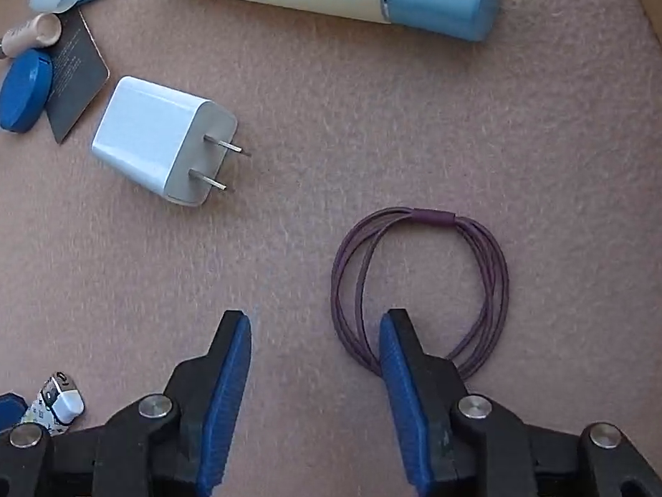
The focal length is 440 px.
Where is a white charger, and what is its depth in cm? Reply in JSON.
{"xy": [165, 137], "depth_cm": 13.8}
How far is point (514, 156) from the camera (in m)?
0.118
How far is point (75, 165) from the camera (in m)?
0.190
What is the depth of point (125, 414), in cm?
7.4
